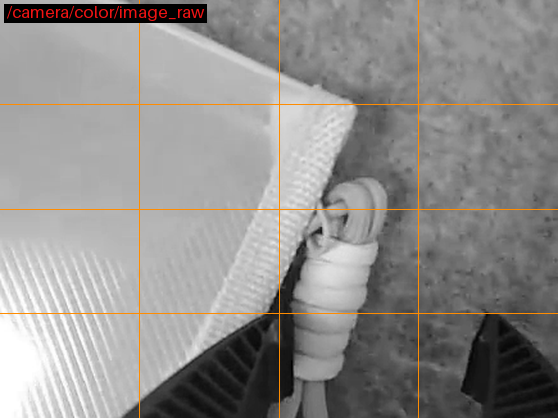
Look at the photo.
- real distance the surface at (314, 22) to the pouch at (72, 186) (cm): 7
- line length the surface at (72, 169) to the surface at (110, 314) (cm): 4
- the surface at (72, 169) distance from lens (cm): 15
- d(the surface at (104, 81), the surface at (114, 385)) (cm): 7
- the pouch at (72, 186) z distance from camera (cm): 14
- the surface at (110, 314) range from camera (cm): 14
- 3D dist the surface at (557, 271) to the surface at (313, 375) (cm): 6
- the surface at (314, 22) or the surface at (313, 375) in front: surface at (313, 375)
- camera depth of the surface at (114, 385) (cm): 14
